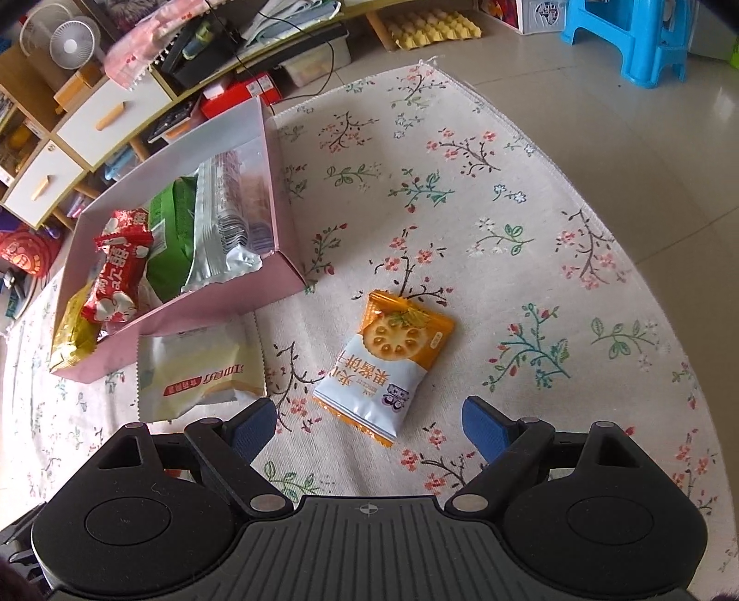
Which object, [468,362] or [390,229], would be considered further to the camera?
[390,229]

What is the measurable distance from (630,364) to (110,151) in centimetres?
125.0

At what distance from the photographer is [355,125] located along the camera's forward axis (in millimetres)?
265

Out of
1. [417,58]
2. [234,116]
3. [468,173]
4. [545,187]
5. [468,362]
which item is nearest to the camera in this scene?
[468,362]

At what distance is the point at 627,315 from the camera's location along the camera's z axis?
15.3 centimetres

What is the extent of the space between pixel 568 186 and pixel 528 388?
13.6cm

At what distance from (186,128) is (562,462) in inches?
45.59

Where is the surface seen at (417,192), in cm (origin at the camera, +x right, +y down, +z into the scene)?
(3.2, -8.6, 22.1)

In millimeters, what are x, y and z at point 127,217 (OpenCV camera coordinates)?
(-231, -97, 258)

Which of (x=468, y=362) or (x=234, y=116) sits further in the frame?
(x=234, y=116)

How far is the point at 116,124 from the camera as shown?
683mm

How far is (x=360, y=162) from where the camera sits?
0.246 meters

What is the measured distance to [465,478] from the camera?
154 millimetres

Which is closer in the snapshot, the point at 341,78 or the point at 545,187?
the point at 545,187

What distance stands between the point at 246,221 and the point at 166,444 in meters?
0.152

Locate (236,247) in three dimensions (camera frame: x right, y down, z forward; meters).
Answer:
(-0.074, -0.040, 0.177)

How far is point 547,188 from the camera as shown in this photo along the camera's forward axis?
0.193 metres

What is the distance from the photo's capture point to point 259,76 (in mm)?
766

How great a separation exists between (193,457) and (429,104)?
301mm

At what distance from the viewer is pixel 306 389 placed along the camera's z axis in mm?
191

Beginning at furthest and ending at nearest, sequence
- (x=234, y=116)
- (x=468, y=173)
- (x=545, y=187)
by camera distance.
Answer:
(x=234, y=116) → (x=468, y=173) → (x=545, y=187)

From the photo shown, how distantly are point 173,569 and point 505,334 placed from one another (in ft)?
0.569

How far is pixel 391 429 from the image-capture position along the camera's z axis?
6.55 inches
